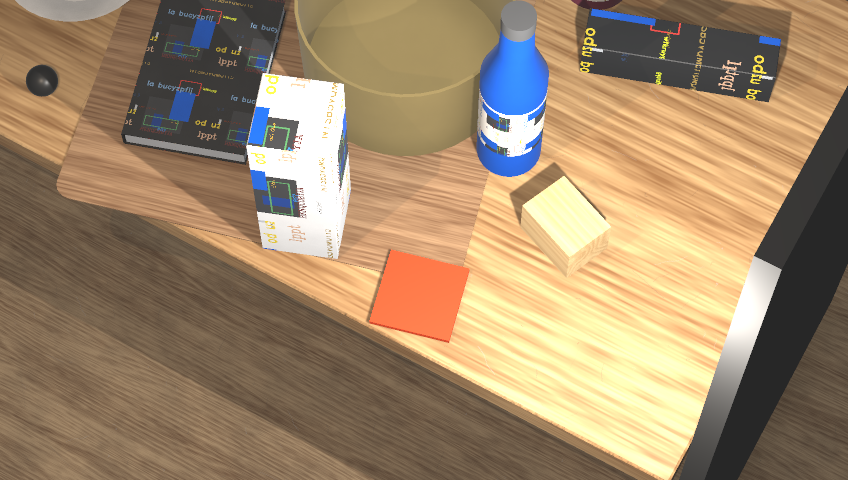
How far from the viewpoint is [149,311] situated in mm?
2535

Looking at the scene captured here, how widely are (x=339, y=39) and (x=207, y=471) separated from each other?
684 millimetres

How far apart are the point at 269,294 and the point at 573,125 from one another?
71.1cm

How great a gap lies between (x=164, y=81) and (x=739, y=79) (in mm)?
536

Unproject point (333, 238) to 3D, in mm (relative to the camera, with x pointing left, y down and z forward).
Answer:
(80, -1, 1839)

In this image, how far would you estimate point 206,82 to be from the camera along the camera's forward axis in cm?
193.6

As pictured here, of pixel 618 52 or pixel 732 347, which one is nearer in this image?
pixel 732 347

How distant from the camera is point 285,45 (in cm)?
197.6

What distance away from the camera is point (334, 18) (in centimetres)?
198.4

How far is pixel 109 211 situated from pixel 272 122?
3.024 ft

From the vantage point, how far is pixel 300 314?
2533 mm

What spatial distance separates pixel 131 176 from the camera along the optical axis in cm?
191.4

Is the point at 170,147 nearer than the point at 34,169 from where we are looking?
Yes

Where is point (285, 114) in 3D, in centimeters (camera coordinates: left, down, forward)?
(11.5, -10.4, 171.8)

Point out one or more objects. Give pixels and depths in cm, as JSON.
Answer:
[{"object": "block", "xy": [565, 226], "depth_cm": 184.5}, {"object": "bottle", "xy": [512, 96], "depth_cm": 178.5}]

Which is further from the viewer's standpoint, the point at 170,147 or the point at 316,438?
the point at 316,438

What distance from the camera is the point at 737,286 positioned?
6.127 feet

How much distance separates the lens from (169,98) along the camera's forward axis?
1928mm
